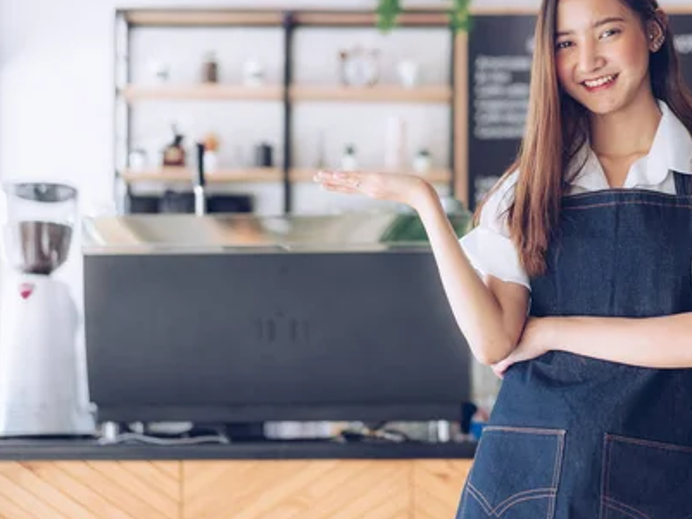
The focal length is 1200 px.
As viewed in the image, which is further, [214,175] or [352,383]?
[214,175]

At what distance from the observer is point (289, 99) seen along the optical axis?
469cm

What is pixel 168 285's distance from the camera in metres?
2.53

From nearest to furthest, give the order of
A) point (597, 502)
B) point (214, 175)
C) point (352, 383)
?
point (597, 502) < point (352, 383) < point (214, 175)

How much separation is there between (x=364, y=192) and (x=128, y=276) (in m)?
1.12

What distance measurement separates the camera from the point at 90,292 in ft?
8.31

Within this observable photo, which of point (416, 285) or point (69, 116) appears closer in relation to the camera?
point (416, 285)

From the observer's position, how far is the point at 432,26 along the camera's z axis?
188 inches

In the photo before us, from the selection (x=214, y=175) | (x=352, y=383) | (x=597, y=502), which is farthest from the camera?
(x=214, y=175)

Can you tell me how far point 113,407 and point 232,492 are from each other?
0.38 m

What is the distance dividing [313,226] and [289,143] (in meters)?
2.26

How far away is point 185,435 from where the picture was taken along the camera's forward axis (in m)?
2.45

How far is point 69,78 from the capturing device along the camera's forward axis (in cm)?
484

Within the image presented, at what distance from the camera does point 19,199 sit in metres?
2.86

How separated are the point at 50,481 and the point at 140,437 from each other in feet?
0.62

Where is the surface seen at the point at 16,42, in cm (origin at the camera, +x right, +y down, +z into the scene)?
(-132, -87, 485)

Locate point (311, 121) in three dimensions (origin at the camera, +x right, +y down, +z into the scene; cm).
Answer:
(-14, -55, 478)

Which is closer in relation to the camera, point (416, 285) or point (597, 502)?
point (597, 502)

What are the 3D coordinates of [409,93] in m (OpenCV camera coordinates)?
(0.25, -0.64, 4.61)

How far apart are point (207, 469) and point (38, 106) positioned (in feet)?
9.56

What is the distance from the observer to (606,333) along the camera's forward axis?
142 cm

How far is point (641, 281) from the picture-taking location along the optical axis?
57.3 inches

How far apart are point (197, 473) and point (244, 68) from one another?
2770mm
